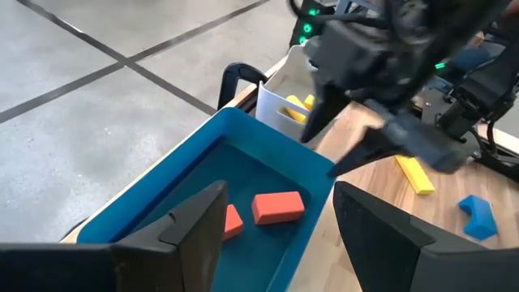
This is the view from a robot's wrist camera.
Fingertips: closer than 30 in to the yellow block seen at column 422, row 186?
Yes

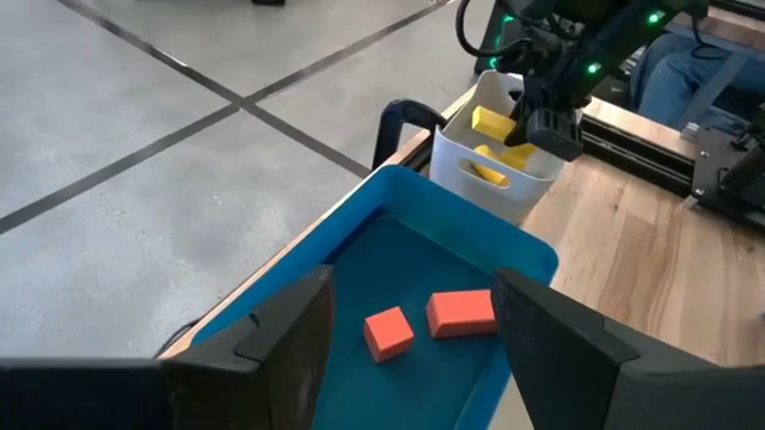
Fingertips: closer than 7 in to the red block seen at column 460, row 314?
No

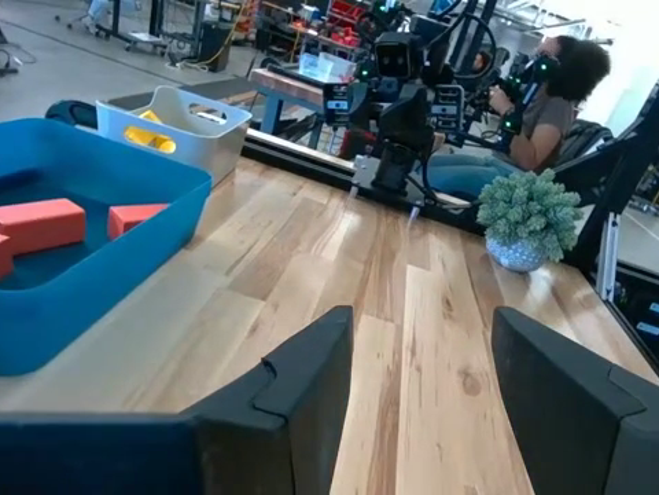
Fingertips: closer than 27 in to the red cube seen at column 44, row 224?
Yes

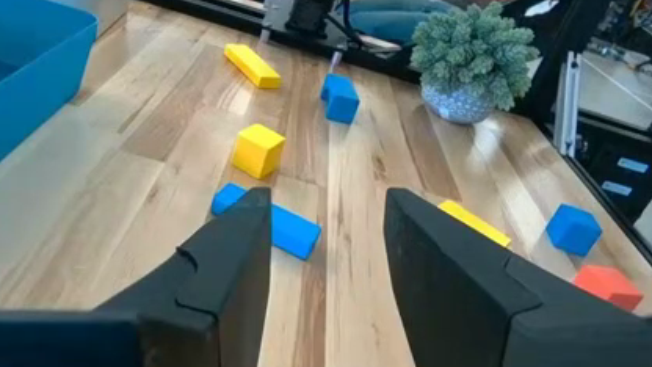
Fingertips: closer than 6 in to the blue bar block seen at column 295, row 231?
No

